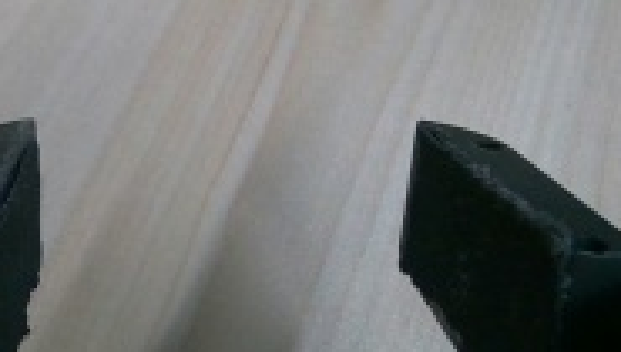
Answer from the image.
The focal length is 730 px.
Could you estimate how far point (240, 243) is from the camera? Approximately 135 mm.
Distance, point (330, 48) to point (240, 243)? Approximately 47 mm.
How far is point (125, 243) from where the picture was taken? Approximately 128 mm.
